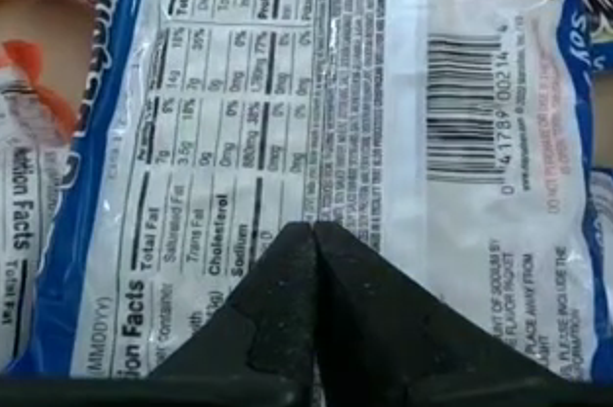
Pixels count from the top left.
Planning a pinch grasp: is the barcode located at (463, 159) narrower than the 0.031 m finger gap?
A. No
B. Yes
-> B
